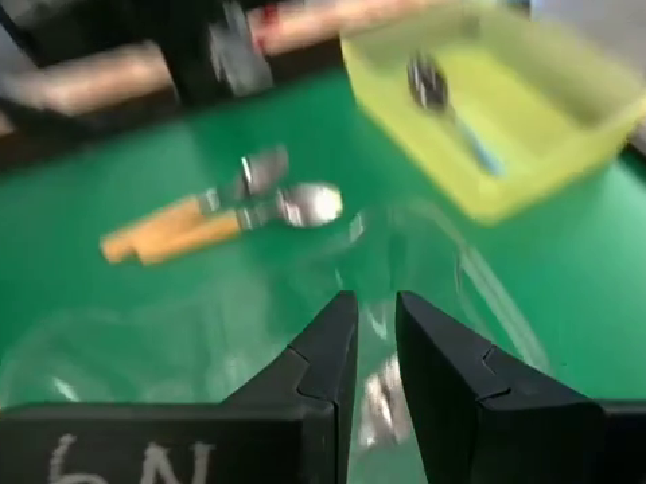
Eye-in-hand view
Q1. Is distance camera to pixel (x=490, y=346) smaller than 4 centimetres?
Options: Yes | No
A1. No

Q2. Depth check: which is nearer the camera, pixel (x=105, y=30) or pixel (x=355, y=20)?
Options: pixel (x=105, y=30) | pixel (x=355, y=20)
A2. pixel (x=105, y=30)

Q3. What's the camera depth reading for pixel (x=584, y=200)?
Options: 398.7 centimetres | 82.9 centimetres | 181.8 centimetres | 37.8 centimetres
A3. 37.8 centimetres

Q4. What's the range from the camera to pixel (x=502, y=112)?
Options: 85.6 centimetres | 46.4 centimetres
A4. 46.4 centimetres

